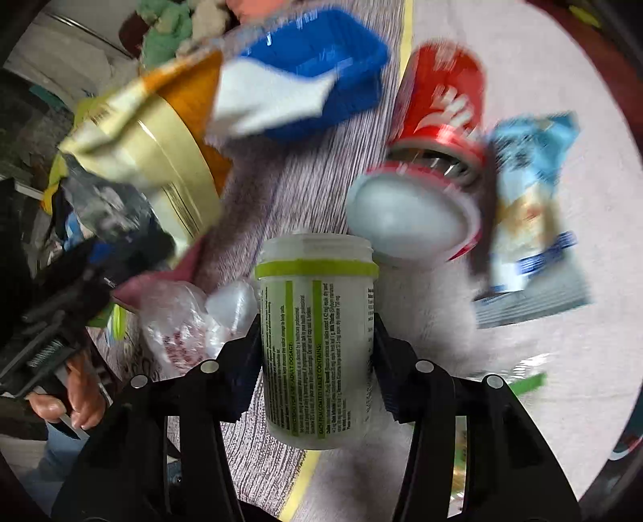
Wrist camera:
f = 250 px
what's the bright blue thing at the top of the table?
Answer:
It's a blue plastic tray or basket with something white lying across it.
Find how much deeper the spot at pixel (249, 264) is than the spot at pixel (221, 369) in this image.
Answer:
Roughly 108 mm.
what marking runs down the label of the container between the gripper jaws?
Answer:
vertical green stripes with small print
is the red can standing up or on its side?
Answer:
lying on its side
